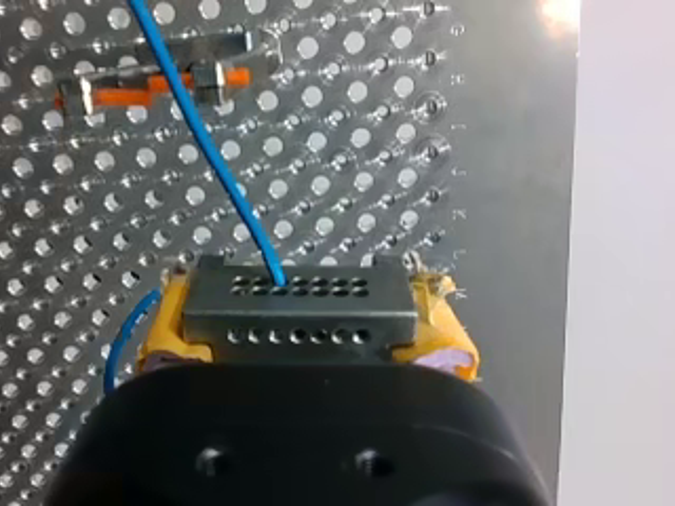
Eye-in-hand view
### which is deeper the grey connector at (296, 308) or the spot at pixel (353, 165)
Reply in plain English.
Seen from the camera, of the grey connector at (296, 308) and the spot at pixel (353, 165) the further one is the spot at pixel (353, 165).

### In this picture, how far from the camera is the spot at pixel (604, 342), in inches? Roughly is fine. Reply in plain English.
The spot at pixel (604, 342) has a depth from the camera of 13in.

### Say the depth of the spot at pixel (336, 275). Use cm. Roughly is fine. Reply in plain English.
The spot at pixel (336, 275) lies at roughly 13cm from the camera.

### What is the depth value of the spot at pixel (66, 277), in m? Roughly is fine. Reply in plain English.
In this image, the depth of the spot at pixel (66, 277) is roughly 0.31m.

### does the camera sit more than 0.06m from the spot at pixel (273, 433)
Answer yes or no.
Yes.

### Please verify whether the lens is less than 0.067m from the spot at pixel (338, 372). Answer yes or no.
No.

